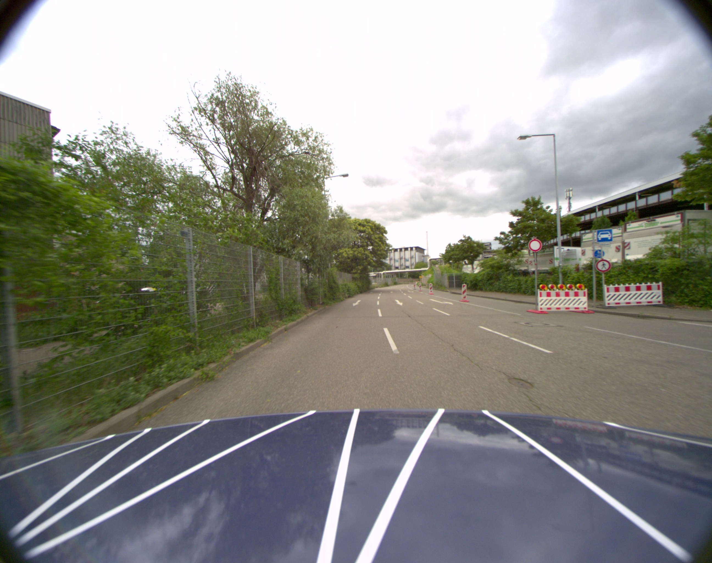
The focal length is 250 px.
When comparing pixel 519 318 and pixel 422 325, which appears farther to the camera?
pixel 519 318

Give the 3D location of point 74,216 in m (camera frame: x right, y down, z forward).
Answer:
(-3.00, -0.72, 2.65)

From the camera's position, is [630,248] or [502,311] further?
[630,248]

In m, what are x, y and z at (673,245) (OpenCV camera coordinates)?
(15.90, -1.97, 12.58)

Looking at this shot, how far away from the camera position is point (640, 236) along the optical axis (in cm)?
1396

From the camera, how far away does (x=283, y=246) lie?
13706 mm

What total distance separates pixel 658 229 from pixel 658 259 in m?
1.56

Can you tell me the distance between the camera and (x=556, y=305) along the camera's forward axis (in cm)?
1356

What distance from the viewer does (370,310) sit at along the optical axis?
1327 cm

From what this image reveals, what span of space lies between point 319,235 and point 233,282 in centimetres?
602

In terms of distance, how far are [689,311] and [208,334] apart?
16481mm

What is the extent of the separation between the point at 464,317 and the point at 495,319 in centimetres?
113

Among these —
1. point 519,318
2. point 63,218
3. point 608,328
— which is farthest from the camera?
point 519,318

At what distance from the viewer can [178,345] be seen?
4368mm

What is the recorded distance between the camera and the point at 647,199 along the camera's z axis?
39.9 meters

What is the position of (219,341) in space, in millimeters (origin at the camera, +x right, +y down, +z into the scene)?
(-2995, 1241, 5439)

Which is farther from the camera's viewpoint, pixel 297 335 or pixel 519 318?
pixel 519 318

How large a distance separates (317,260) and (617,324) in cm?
1235

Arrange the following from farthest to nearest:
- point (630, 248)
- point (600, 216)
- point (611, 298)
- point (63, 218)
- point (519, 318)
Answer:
point (600, 216) > point (630, 248) > point (611, 298) > point (519, 318) > point (63, 218)

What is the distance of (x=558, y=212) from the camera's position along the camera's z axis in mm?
19295

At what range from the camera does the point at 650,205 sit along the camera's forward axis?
4145 centimetres

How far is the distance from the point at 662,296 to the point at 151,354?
1847cm

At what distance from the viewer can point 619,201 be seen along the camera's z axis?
55598 millimetres
